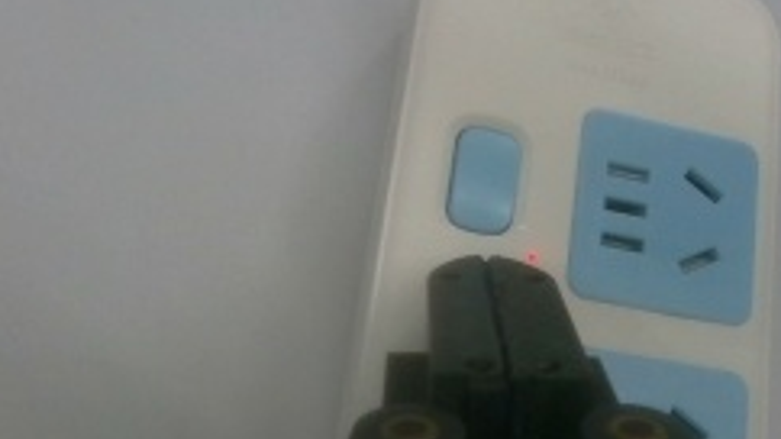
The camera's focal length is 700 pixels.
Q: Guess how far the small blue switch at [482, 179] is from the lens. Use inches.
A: 4.7 in
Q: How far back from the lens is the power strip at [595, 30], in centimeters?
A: 12.9 cm
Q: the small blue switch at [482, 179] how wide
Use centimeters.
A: 1.2 cm
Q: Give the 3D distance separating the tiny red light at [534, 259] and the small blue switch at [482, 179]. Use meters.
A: 0.016 m
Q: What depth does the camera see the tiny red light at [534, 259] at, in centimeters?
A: 11.8 cm
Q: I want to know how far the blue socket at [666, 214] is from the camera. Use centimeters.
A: 12.3 cm
